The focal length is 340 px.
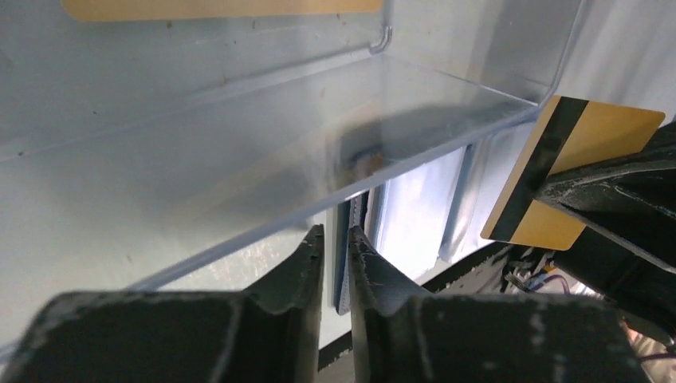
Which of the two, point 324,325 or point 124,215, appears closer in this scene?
point 124,215

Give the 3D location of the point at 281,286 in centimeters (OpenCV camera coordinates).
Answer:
(-1.5, 2.3, 8.5)

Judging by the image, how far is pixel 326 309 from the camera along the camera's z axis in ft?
0.625

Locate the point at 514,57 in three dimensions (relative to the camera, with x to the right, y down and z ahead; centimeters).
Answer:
(9.3, -7.2, 18.2)

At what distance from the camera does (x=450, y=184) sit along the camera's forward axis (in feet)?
0.611

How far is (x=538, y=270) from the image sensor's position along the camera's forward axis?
392 mm

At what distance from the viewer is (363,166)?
0.496 ft

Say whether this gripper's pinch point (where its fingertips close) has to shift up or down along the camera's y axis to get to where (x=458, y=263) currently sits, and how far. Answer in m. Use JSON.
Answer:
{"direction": "down", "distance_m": 0.038}

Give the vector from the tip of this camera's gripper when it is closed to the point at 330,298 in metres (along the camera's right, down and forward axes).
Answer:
(-0.004, 0.039, 0.039)

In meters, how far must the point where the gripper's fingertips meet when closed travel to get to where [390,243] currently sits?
0.038

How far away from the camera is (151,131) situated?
9.4 centimetres

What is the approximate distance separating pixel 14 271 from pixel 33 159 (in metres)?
0.034

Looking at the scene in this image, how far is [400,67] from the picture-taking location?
0.453 feet

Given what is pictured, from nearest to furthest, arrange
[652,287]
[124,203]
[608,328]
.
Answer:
[608,328] → [124,203] → [652,287]

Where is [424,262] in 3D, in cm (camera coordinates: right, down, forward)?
(5.2, 4.3, 21.2)

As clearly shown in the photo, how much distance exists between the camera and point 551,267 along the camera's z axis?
40.2 centimetres

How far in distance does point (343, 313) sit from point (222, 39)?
15.7 cm

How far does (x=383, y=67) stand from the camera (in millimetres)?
133

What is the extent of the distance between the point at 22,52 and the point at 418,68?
0.412 ft

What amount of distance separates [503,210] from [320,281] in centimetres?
12.1

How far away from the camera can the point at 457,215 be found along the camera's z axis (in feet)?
0.668

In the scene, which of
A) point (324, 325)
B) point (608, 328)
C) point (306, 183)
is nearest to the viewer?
point (608, 328)

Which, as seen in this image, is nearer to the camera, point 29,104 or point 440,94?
point 29,104

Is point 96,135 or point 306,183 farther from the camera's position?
point 306,183

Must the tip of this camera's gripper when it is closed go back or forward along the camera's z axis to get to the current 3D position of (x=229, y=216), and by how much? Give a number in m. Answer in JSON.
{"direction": "back", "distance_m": 0.025}
